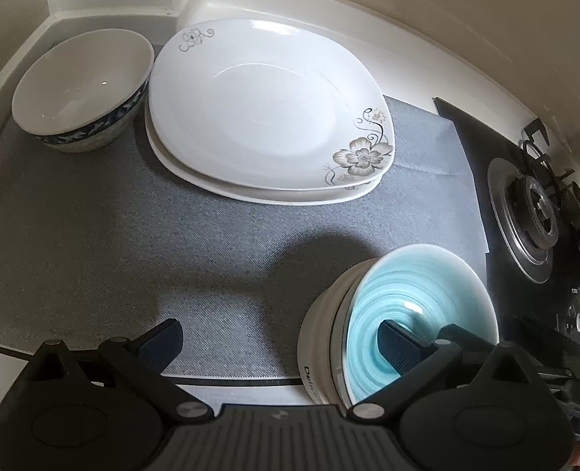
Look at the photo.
The surface at 306,118 to the surface at 147,373, how far?
A: 0.153 meters B: 0.354 meters C: 0.101 meters D: 0.233 meters
D: 0.233 meters
Please report the distance between the lens and the surface at 147,373.
A: 0.232 meters B: 0.419 meters C: 0.071 meters D: 0.128 meters
C: 0.071 meters
The surface at 540,200 nearer to the lens than the surface at 119,220?
A: Yes B: No
B: No
